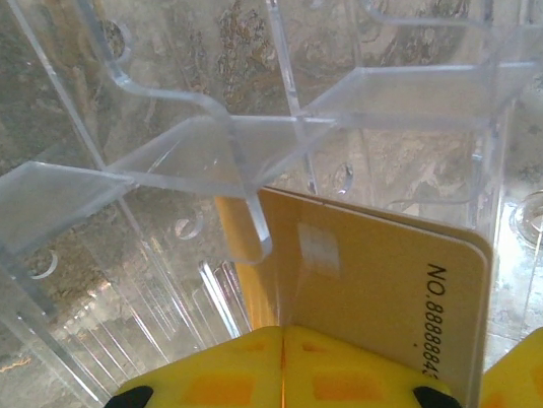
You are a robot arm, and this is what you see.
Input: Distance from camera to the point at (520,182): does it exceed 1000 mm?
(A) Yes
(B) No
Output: B
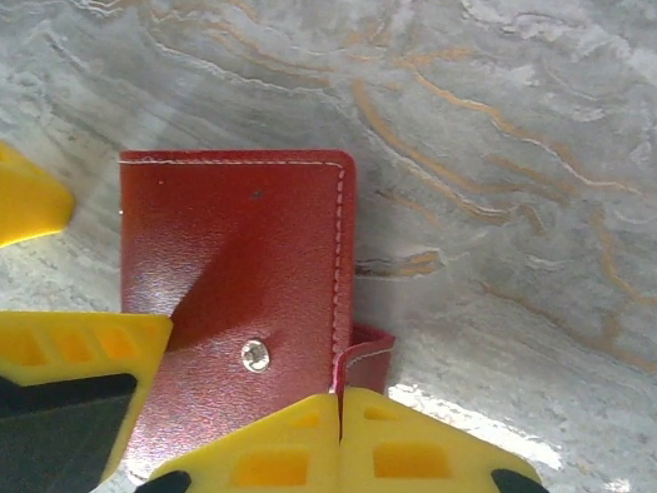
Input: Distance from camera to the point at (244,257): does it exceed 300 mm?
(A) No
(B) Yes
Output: A
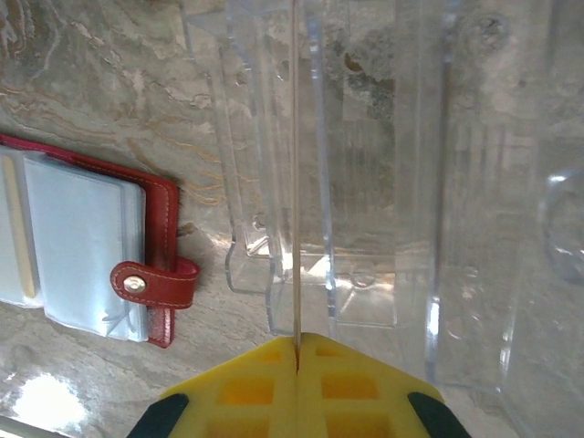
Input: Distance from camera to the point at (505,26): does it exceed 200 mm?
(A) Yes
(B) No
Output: B
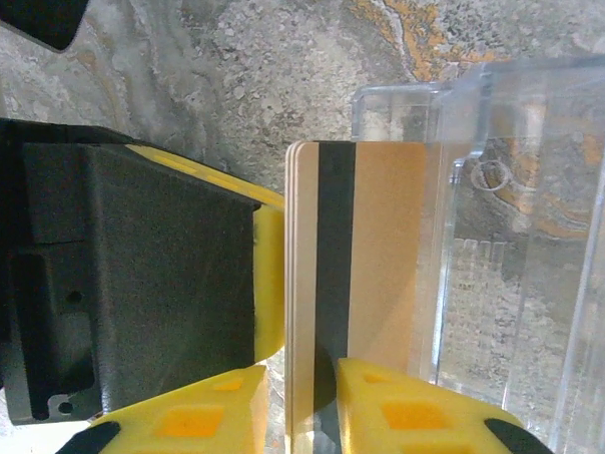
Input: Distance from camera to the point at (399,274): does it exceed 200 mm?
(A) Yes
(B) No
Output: B
